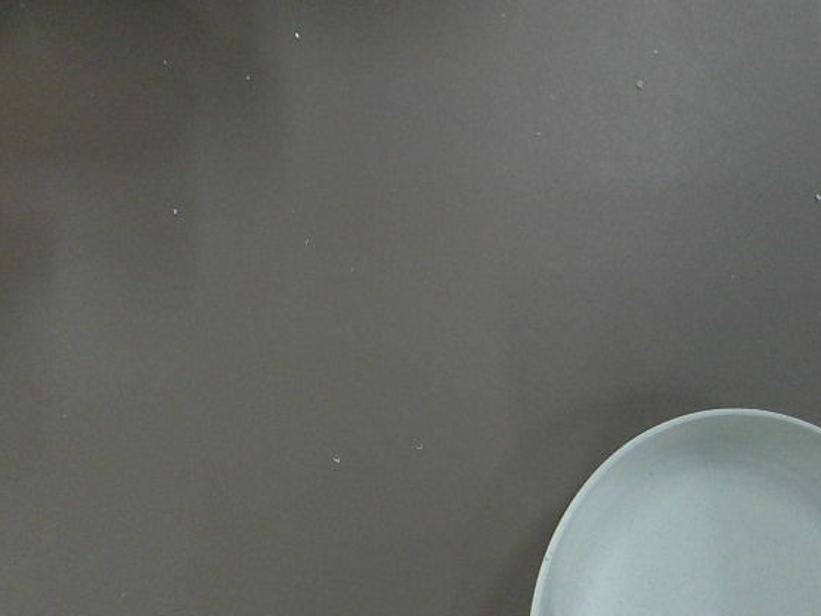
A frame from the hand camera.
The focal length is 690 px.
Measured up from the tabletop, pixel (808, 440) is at 0.027 meters.
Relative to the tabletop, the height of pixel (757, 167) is 0.000 meters.
